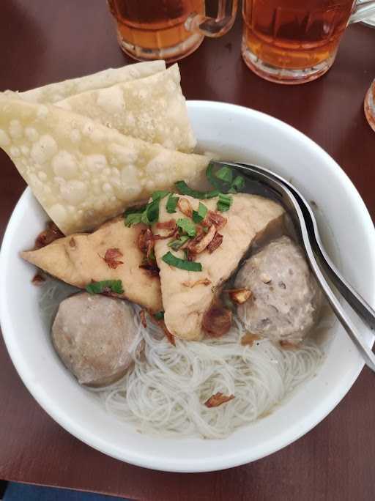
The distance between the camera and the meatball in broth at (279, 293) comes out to 317 millimeters.
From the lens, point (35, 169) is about 315 millimeters away.
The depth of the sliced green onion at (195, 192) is 348 millimeters.
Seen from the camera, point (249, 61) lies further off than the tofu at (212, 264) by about 98 millimeters.
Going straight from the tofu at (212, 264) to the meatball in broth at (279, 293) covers 34 millimeters.
